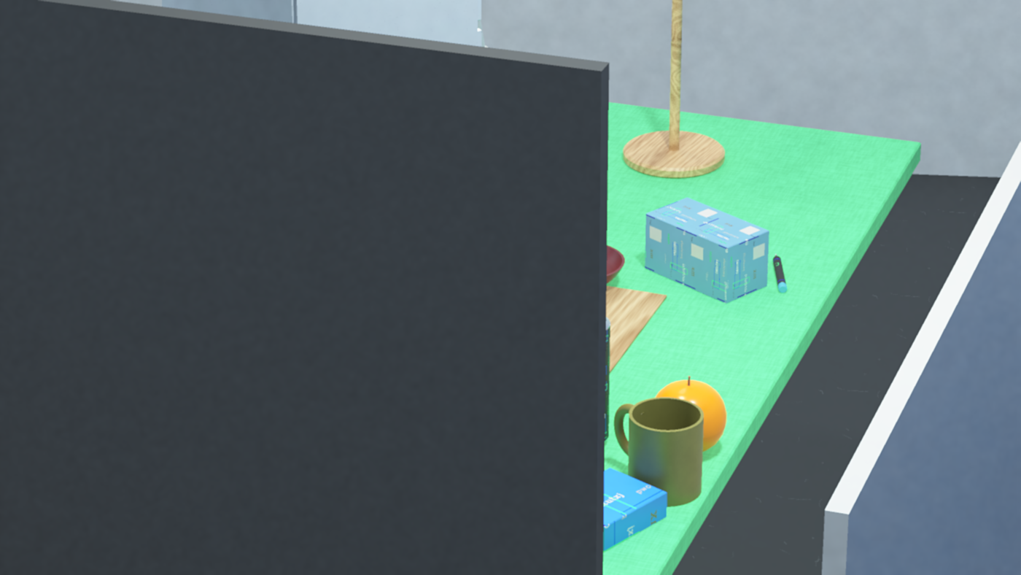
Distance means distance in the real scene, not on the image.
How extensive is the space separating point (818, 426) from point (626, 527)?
1.80m

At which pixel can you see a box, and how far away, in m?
[707, 249], 3.343 m

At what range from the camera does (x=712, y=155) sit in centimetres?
369.2

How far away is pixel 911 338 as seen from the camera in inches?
193.14

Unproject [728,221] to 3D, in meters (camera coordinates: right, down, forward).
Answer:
(0.243, -0.074, 3.380)

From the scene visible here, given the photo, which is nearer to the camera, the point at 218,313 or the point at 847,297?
the point at 218,313

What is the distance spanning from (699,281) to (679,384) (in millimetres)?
367

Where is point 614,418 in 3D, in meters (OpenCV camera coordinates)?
(0.103, 0.129, 2.992)

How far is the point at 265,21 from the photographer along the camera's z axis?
248.4 cm

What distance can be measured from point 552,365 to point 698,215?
0.92 metres

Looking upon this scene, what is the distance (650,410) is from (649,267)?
480mm

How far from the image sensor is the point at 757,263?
3.36m

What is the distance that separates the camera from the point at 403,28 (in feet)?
9.32

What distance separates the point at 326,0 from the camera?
2774 millimetres

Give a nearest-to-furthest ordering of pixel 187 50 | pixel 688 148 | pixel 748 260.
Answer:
1. pixel 187 50
2. pixel 748 260
3. pixel 688 148

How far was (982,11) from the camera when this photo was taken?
537.3 cm

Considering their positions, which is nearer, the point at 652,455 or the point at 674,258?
the point at 652,455

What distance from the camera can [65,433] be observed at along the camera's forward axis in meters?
2.71
